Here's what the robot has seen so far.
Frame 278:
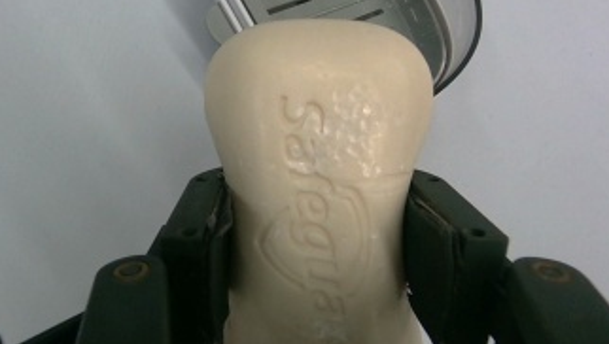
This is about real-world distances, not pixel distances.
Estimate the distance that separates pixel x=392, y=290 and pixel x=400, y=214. 0.6 inches
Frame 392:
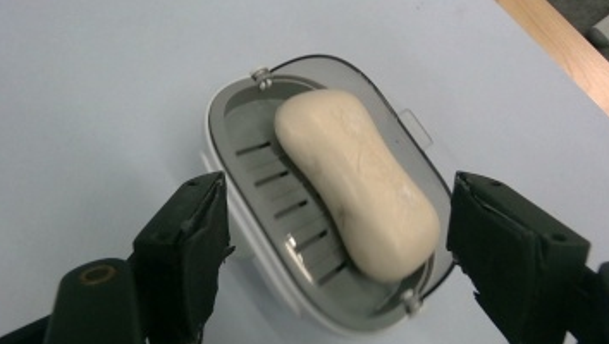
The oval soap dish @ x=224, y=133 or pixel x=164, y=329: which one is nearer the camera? Pixel x=164, y=329
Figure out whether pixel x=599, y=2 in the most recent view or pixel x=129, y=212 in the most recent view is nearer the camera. Pixel x=129, y=212 in the most recent view
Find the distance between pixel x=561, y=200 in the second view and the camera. 8.9 inches
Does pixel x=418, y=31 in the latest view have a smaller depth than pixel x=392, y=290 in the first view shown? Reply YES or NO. NO
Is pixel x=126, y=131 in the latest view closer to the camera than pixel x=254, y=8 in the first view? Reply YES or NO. NO
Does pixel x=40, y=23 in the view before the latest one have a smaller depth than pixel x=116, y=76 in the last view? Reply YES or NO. YES
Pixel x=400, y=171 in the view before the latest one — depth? 3.4 inches
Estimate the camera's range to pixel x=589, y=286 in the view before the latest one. 2.6 inches
